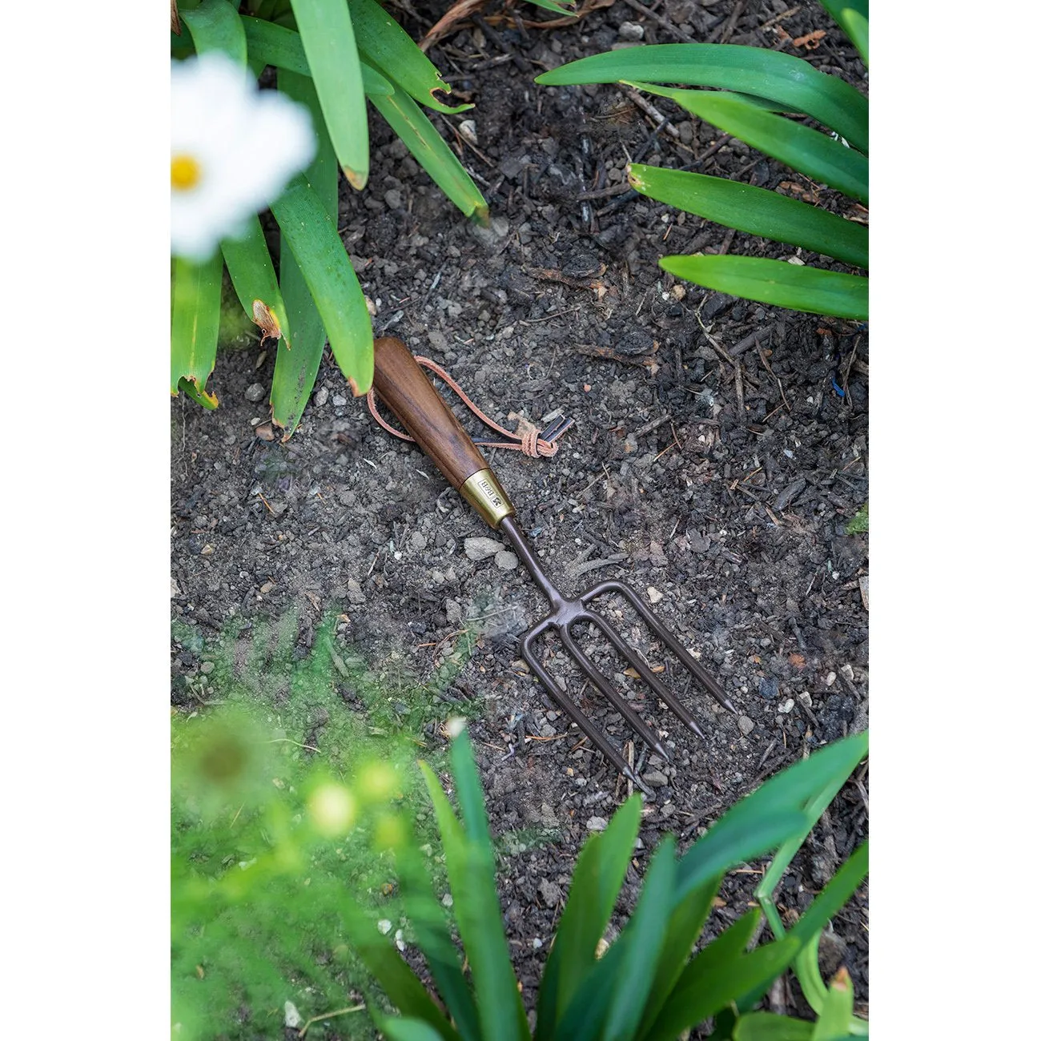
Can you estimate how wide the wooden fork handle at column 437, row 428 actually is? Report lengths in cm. 2.6
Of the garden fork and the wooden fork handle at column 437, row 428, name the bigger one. garden fork
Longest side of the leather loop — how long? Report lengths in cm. 11.7
